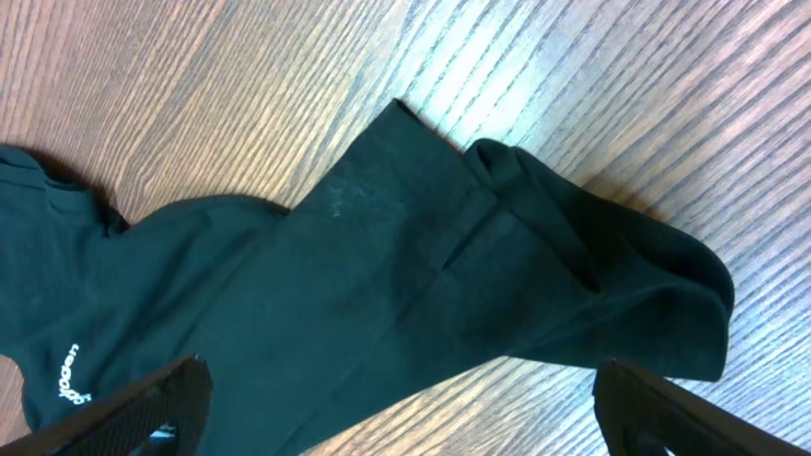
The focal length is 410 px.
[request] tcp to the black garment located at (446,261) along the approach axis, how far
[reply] Estimated 4.6 inches.
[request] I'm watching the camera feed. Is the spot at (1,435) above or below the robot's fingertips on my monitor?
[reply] In the photo, the spot at (1,435) is below the robot's fingertips.
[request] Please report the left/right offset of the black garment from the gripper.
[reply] 0.9 inches right.
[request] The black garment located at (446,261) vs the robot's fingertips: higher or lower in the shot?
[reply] In the shot, the black garment located at (446,261) appears higher than the robot's fingertips.
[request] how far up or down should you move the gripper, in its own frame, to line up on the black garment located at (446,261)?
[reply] Move 1.4 inches down.
